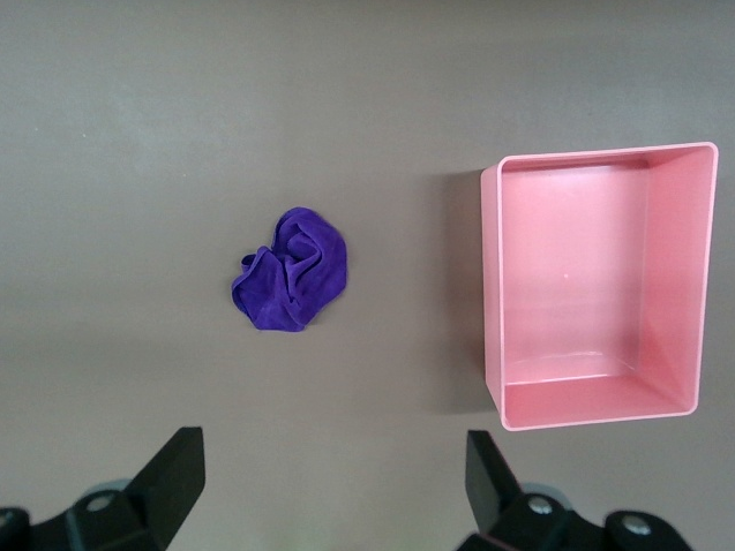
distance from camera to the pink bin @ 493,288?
About 0.533 metres

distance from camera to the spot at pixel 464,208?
About 0.578 metres

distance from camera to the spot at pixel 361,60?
About 0.542 metres

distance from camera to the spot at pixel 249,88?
About 0.544 metres

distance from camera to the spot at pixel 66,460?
About 0.631 metres

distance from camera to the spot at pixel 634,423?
About 0.641 metres

